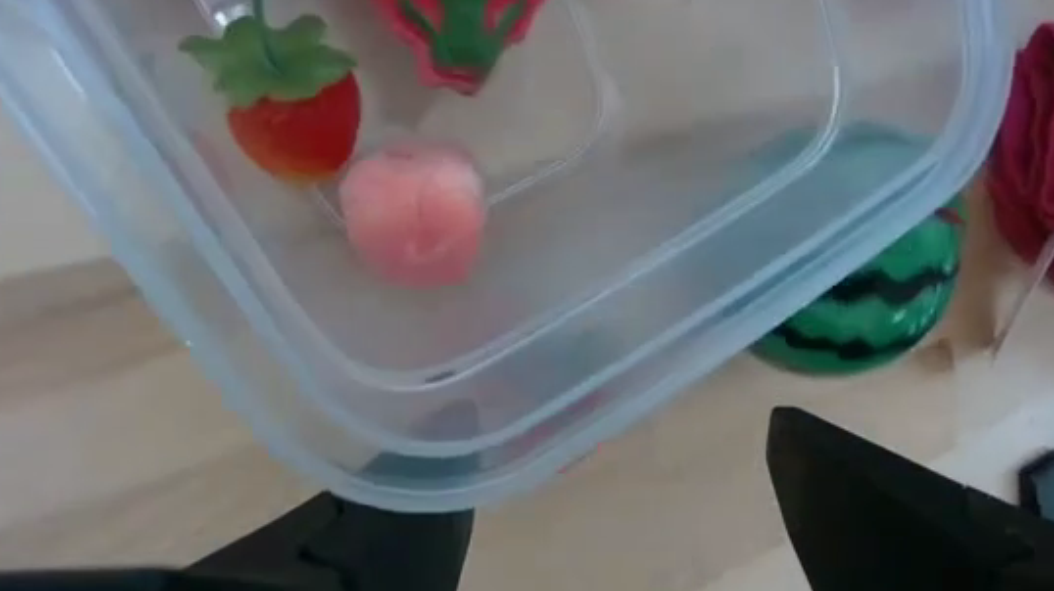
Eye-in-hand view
Question: Is the tupperware supposed to come closer to the camera or go farther from the camera to get to the red strawberry at [285, 81]?
Answer: closer

Question: Quick check: is the red strawberry at [285, 81] more than 1 centimetre wide? Yes or no?
Answer: Yes

Question: Keeping the red strawberry at [285, 81] where it is, which way must the tupperware be moved to reach it, right or left?
Answer: left

